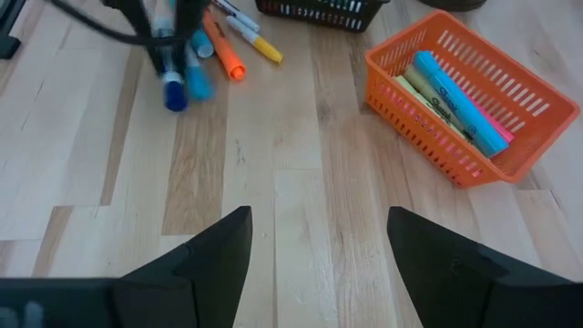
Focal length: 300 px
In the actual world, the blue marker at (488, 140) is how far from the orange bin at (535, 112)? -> About 6.1 centimeters
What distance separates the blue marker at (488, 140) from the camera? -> About 25.1 centimeters
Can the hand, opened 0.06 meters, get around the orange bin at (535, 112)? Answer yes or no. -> No
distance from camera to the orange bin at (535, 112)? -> About 26.6 centimeters
